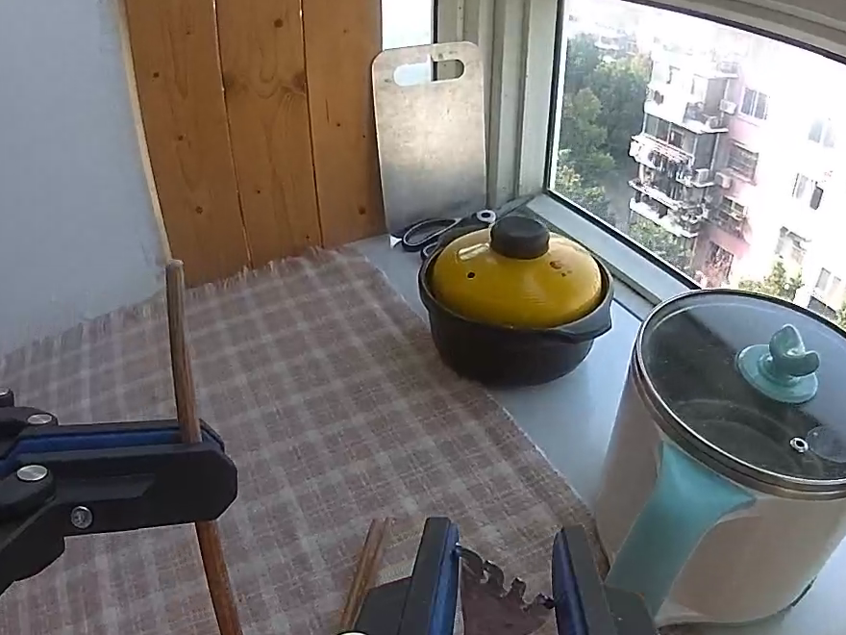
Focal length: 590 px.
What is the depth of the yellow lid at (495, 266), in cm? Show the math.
Actual size: about 14.5 cm
Edge pixels: (436, 257), (603, 284)
Size in pixels = sqrt((603 - 436)^2 + (284 - 257)^2) = 169 px
Depth = focal length * actual size / size in pixels = 590 * 14.5 / 169 = 50.6 cm
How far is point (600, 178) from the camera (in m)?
0.683
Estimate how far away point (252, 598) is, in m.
0.346
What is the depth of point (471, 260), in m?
0.486
